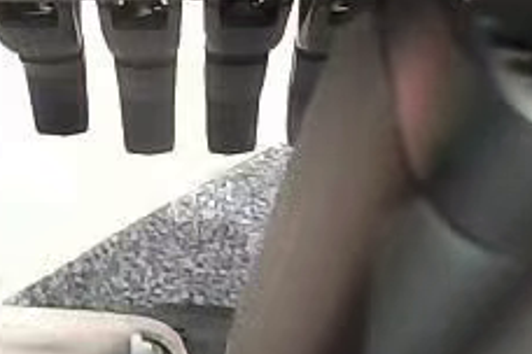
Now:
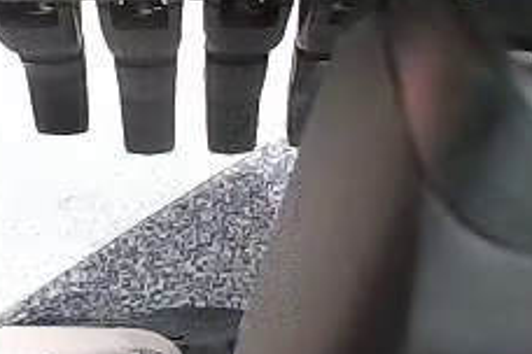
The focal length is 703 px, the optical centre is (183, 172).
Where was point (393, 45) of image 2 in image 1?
on the gripper
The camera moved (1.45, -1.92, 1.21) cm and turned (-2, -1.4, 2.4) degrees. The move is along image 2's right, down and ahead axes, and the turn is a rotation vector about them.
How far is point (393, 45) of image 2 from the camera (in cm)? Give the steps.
Same point in image 1: it moves with the camera, so can't triangulate
Depth by eye ≈ 5.8 cm
